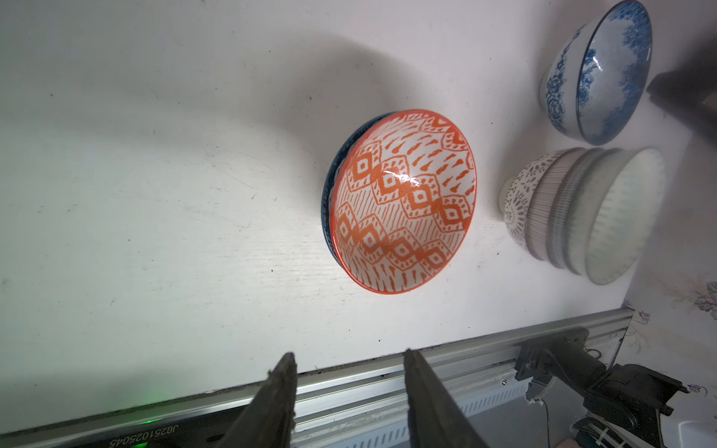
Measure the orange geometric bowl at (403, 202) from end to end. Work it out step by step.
Physical size: about 11.5 cm
Edge pixels: (374, 292), (421, 110)
Apparent size = sqrt((421 - 374)^2 + (292 - 110)^2) = 188 px
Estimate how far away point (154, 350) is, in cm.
19.5
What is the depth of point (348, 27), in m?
0.19
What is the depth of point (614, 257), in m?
0.25
